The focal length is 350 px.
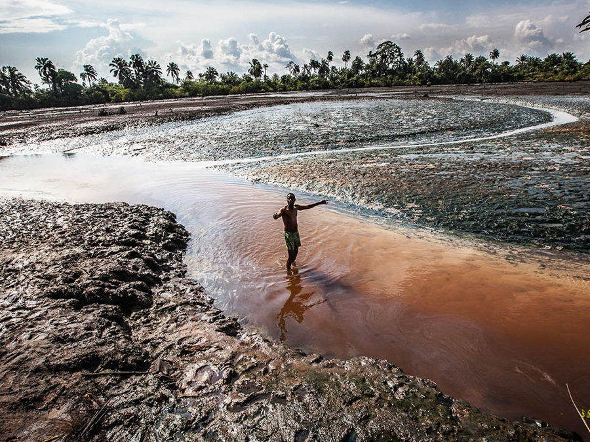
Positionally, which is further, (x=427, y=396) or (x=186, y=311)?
(x=186, y=311)

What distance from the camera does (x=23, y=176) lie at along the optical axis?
14872mm

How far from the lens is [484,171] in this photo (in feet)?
38.3

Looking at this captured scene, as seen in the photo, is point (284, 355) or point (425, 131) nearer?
point (284, 355)

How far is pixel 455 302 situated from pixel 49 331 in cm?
583

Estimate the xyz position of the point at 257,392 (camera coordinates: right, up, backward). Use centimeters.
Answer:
(-40, -184, -373)

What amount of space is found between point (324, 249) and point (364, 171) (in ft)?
18.8

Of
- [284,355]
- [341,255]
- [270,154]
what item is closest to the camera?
[284,355]

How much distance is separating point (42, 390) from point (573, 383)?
5.77 m

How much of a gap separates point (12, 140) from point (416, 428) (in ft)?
104

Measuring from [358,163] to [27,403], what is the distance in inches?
487

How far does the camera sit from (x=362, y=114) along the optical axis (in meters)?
29.1

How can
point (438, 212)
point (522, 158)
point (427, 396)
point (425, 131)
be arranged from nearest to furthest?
point (427, 396) → point (438, 212) → point (522, 158) → point (425, 131)

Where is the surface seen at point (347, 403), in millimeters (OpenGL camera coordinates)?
(529, -1867, -3562)

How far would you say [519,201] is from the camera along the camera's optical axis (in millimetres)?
9021

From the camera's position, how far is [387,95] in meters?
50.3

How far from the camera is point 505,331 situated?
4891mm

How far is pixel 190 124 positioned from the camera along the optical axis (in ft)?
96.5

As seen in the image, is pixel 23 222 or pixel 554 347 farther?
pixel 23 222

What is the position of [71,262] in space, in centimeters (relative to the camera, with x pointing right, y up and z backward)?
(-406, -76, -622)

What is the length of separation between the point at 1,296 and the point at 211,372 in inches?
149

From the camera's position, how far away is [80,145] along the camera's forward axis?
22.2m

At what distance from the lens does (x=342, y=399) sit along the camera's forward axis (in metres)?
3.62
